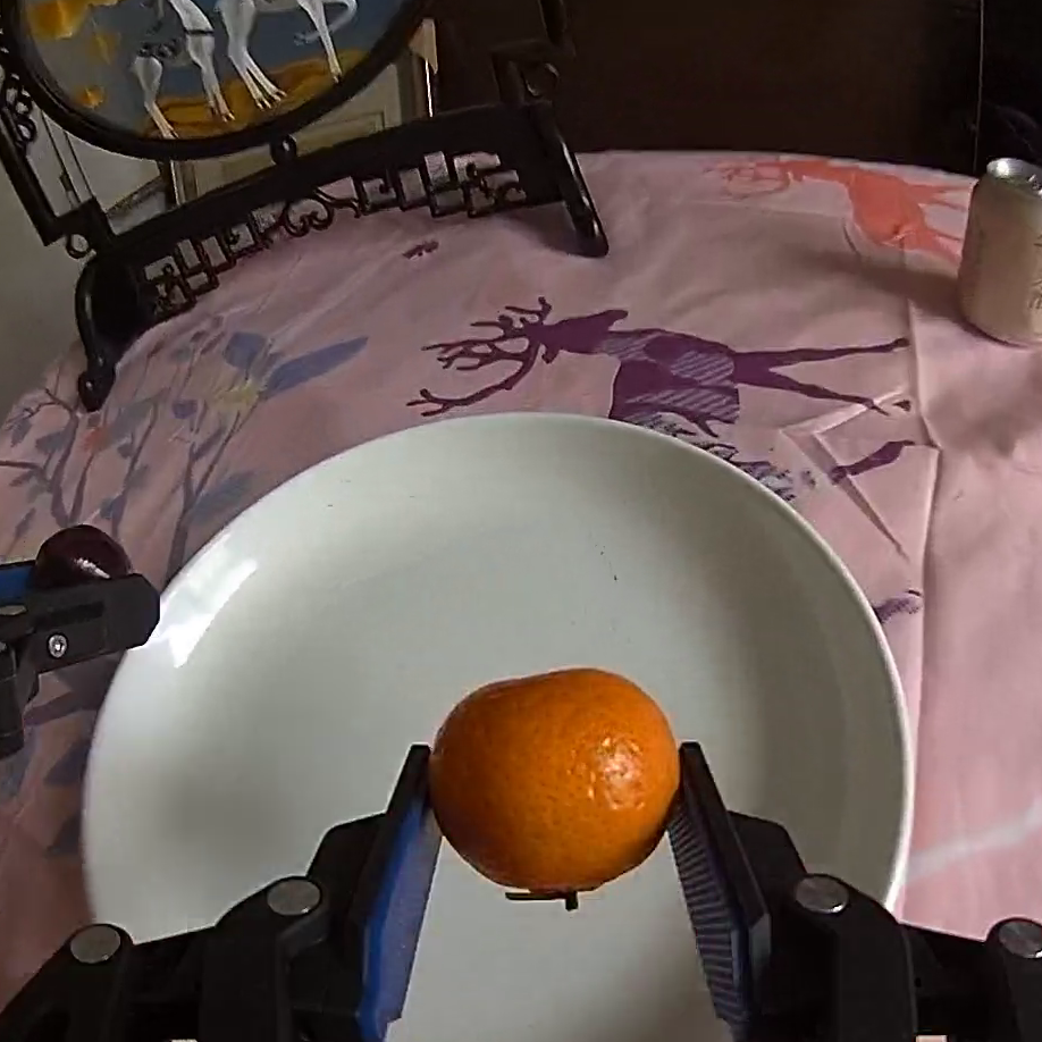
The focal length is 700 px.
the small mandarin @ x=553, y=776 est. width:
3.8 cm
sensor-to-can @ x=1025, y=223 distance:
24.6 cm
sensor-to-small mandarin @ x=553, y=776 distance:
9.8 cm
